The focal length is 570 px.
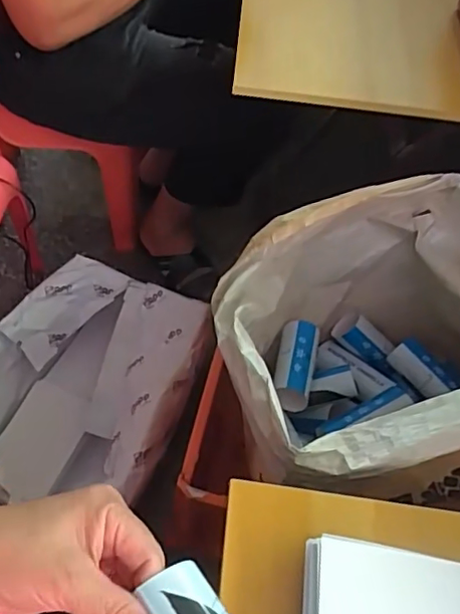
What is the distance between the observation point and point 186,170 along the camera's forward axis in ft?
3.507

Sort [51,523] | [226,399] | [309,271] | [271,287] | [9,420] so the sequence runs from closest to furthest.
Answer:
[51,523] < [271,287] < [309,271] < [9,420] < [226,399]

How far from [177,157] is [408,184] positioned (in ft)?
1.639

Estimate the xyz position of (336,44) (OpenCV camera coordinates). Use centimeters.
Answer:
(17.2, -42.6, 98.5)

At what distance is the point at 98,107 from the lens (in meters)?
0.939

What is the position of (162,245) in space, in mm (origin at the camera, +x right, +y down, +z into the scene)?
(-148, -125, 1211)

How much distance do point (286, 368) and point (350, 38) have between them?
0.600 m

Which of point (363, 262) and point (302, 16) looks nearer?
point (363, 262)

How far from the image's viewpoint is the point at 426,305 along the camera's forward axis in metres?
0.842

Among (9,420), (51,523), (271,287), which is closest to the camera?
(51,523)

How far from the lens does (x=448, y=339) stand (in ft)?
2.820

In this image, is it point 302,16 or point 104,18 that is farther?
point 302,16

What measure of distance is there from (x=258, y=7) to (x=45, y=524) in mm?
911

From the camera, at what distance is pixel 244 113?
957 mm

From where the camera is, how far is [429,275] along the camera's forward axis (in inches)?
32.04

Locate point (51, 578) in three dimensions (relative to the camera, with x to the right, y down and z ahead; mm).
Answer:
(-85, 130, 254)

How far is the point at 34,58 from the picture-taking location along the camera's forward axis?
0.878m

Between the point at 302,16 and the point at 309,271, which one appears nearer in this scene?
the point at 309,271

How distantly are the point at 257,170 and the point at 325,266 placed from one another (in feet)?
1.114

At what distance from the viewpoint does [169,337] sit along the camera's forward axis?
91.2 cm

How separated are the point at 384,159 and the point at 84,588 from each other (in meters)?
0.934

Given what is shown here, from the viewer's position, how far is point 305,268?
2.587 feet

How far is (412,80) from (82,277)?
0.623 metres
